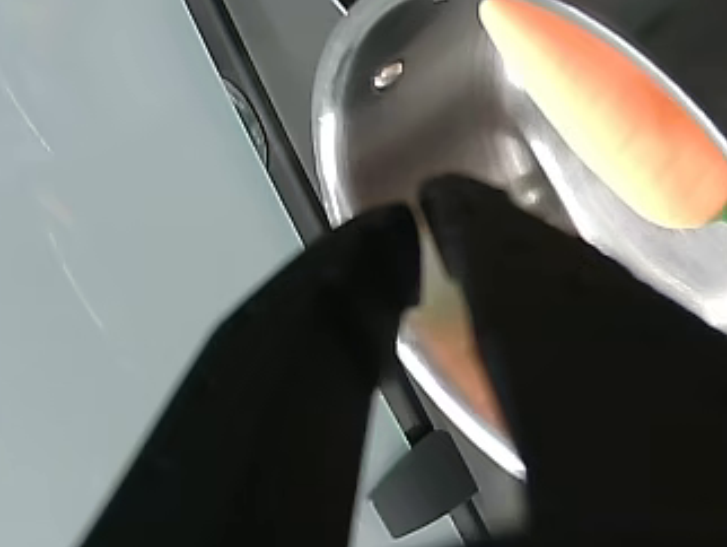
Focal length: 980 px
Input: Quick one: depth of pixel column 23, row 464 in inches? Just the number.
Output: 21
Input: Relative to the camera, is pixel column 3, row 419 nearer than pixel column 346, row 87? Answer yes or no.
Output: No
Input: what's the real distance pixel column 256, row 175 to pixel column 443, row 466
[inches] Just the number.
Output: 9
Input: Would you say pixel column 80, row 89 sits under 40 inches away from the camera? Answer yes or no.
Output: Yes
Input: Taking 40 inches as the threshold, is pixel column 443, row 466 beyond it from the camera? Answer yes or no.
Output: No
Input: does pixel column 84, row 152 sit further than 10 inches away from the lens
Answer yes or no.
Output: Yes
